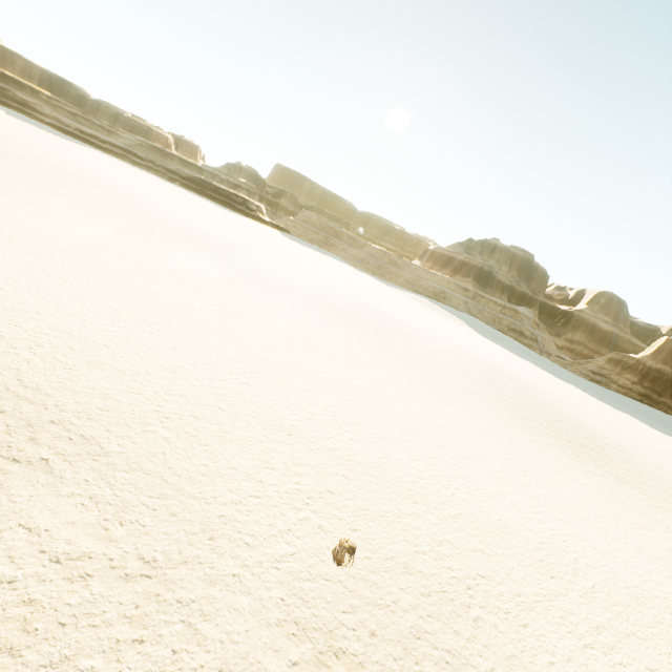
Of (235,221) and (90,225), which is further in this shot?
(235,221)

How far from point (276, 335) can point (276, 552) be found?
36.2 ft

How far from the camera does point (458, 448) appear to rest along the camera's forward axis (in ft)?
42.3

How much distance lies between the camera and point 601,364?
239 ft

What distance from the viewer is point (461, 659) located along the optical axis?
5445 millimetres

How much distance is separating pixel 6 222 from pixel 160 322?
9.67 meters

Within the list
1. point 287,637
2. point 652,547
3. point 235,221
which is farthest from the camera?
point 235,221

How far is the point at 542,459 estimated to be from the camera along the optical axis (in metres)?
15.8

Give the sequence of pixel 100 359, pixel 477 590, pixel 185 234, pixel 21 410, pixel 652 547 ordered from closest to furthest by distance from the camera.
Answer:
1. pixel 21 410
2. pixel 477 590
3. pixel 100 359
4. pixel 652 547
5. pixel 185 234

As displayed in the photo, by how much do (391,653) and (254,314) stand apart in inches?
579

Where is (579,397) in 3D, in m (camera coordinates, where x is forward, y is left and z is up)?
(42.88, -31.02, -7.84)

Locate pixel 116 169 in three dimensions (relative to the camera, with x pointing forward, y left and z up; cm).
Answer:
(6250, 4092, 3096)

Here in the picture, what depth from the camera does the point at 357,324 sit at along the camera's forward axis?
26.1 meters

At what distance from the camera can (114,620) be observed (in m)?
4.09

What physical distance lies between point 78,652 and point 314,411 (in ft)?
24.8

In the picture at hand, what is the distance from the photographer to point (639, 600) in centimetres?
895

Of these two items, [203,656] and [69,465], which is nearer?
[203,656]

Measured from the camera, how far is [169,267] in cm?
1889

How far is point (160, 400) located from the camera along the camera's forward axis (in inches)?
321

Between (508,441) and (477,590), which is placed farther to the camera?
(508,441)

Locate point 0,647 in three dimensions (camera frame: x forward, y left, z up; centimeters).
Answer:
(351, 351, -325)

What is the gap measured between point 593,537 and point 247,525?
11.7 metres

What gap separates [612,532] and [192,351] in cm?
1593
